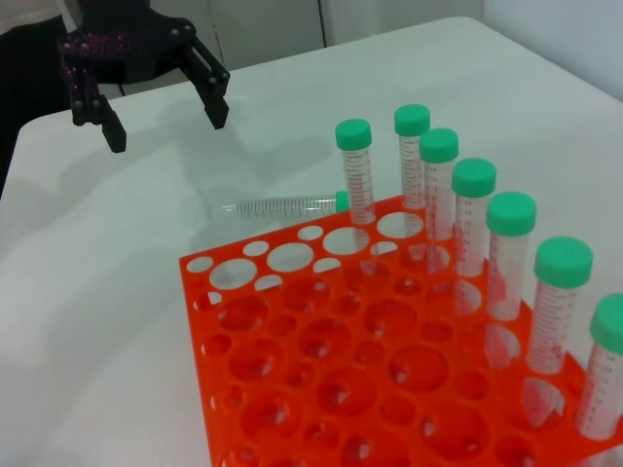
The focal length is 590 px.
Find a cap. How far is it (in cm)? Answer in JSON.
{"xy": [563, 265], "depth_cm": 23.3}
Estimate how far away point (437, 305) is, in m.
0.329
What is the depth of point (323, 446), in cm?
26.6
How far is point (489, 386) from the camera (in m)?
0.275
